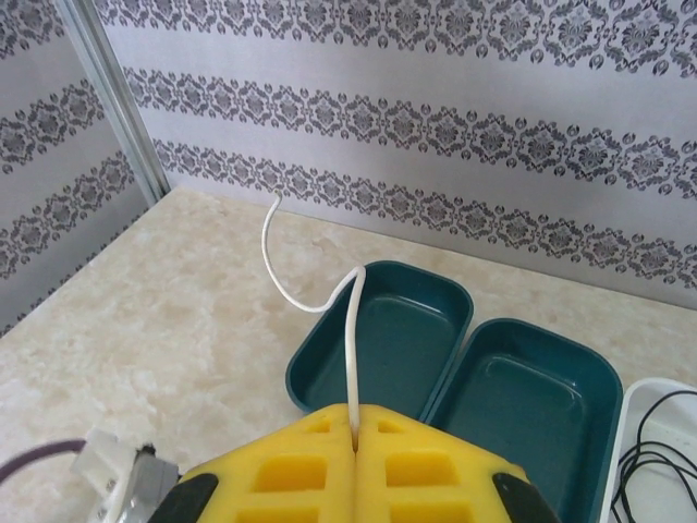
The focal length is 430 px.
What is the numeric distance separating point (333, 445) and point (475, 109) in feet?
1.761

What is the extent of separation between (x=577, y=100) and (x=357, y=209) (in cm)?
35.6

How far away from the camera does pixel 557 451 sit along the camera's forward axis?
0.465 m

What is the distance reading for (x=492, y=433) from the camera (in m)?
0.484

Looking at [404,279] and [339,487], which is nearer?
[339,487]

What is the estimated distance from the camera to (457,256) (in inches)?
27.14

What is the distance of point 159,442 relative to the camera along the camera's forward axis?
50.1 cm

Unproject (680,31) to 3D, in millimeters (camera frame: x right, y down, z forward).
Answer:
(316, -224, 405)

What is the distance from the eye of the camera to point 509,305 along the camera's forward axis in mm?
614

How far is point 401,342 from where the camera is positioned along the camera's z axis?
577 mm

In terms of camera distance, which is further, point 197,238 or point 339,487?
point 197,238

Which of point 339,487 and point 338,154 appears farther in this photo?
point 338,154

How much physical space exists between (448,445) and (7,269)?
803 mm

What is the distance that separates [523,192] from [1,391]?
0.746 metres

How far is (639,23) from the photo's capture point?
0.413 m

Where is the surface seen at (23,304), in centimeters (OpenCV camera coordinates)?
(-53.3, 6.3, 69.4)

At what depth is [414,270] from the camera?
585 mm
